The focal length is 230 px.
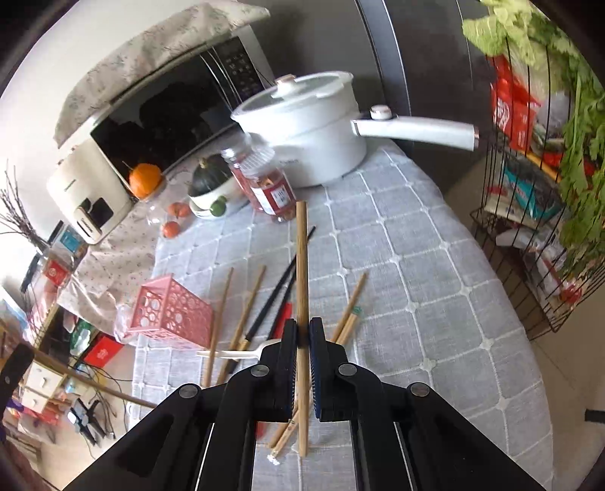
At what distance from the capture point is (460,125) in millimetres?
240

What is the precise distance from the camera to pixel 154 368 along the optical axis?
1.007 feet

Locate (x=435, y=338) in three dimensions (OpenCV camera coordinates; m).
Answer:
(0.140, 0.078, 0.212)

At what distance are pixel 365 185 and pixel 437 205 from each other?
0.131m

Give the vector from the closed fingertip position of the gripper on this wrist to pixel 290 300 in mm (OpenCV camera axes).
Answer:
(-19, 9, 175)

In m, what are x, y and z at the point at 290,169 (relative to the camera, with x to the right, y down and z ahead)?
(-0.024, -0.166, 0.377)

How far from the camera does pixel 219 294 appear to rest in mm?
350

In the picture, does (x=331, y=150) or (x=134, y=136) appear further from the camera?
(x=134, y=136)

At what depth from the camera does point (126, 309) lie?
1.906ft

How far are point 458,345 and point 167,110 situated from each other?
71.0cm

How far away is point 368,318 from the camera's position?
0.836 feet

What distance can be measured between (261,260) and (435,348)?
0.897 feet

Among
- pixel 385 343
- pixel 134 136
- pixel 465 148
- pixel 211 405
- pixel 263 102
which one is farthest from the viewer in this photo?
pixel 134 136

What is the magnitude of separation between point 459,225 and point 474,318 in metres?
0.140

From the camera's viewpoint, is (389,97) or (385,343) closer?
(385,343)

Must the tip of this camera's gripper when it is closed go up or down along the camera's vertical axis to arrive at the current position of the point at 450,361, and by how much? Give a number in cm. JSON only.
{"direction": "down", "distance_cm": 6.2}

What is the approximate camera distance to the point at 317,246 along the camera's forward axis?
0.341 metres

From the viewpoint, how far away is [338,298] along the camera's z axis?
0.283 m

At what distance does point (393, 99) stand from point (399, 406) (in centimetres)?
58.1

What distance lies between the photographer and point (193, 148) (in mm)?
511

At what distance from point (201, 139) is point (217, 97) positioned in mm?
122

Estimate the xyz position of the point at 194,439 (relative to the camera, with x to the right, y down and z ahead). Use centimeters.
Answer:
(-3.0, 4.8, 4.5)

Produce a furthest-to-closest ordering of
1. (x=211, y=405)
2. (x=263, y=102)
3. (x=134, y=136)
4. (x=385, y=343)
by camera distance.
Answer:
(x=134, y=136) > (x=263, y=102) > (x=385, y=343) > (x=211, y=405)

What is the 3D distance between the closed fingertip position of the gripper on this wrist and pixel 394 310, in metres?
0.158

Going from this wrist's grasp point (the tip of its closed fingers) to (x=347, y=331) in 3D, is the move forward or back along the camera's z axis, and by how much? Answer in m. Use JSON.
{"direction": "forward", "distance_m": 0.120}

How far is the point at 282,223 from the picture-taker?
1.292ft

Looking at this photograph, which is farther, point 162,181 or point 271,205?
point 162,181
